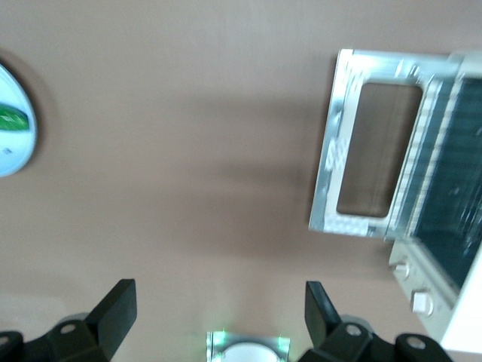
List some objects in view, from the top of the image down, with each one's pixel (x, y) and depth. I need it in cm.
green vegetable: [11, 119]; 49.0 cm
light blue plate: [16, 147]; 53.0 cm
white toaster oven: [401, 158]; 49.3 cm

